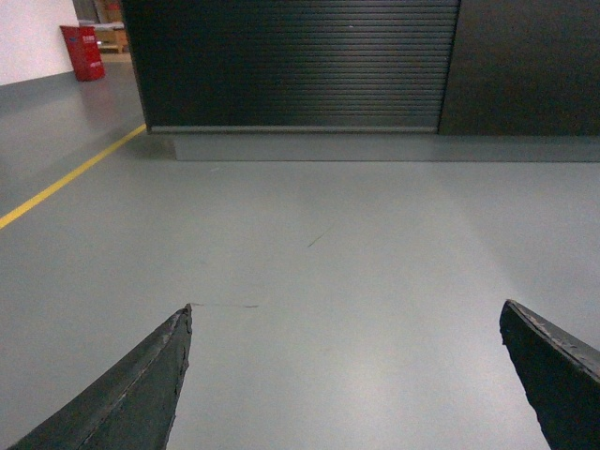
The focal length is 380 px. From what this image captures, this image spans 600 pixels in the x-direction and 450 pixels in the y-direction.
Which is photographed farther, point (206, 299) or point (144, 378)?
point (206, 299)

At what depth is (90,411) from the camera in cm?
6.7

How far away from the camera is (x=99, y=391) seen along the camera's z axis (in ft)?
0.237

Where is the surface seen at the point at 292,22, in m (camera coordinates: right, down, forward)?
(-0.066, -0.850, 1.520)

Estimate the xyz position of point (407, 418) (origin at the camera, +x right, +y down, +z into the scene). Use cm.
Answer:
(18.8, 35.4, 71.0)

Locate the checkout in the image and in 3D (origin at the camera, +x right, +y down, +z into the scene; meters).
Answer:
(292, 61), at (-0.069, -0.725, 1.591)

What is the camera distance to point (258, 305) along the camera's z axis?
3.179 ft

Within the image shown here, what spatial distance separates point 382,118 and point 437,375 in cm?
121.8

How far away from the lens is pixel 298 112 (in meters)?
1.694

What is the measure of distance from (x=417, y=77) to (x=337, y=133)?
417mm

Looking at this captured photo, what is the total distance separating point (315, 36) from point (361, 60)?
214 millimetres

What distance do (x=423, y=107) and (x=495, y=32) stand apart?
0.380 meters

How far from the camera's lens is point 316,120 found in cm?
170.8

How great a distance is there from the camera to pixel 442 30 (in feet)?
4.967

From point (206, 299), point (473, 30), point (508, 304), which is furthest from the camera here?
point (473, 30)

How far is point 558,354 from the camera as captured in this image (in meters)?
0.078

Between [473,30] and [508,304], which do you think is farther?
[473,30]

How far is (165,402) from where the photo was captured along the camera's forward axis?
3.36 inches
